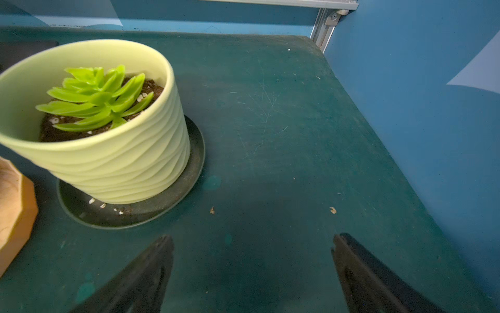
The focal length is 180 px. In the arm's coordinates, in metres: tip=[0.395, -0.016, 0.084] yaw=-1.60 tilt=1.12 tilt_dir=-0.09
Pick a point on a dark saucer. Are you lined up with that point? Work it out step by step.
Dark saucer: pixel (129, 211)
Going straight down, the gripper lands at: (239, 271)
Error right in the image: about -0.105 m
Error up in the image: about 0.042 m
Image right, in the arm's axes = (cos(yaw), sin(yaw)) = (cos(-1.60), sin(-1.60)) = (-0.029, -1.000)
Image up, in the arm's axes = (-sin(yaw), cos(yaw)) = (1.000, -0.029)
Move = error right * image right + error up * image up = -0.105 * (-0.029, -1.000) + 0.042 * (1.000, -0.029) = (0.045, 0.104) m
Goal = tip + move = (0.395, -0.016) + (0.045, 0.104) = (0.440, 0.088) m
Length of the move = sqrt(0.045^2 + 0.104^2) = 0.113 m
Lined up (within 0.02 m)? 0.113 >= 0.02, so no
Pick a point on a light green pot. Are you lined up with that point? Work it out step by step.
Light green pot: pixel (122, 157)
Going straight down, the gripper lands at: (239, 271)
Error right in the image: about -0.087 m
Error up in the image: about 0.051 m
Image right, in the arm's axes = (cos(yaw), sin(yaw)) = (cos(-1.60), sin(-1.60)) = (-0.029, -1.000)
Image up, in the arm's axes = (-sin(yaw), cos(yaw)) = (1.000, -0.029)
Move = error right * image right + error up * image up = -0.087 * (-0.029, -1.000) + 0.051 * (1.000, -0.029) = (0.054, 0.086) m
Goal = tip + move = (0.395, -0.016) + (0.054, 0.086) = (0.449, 0.070) m
Length of the move = sqrt(0.054^2 + 0.086^2) = 0.102 m
Lined up (within 0.02 m)? 0.102 >= 0.02, so no
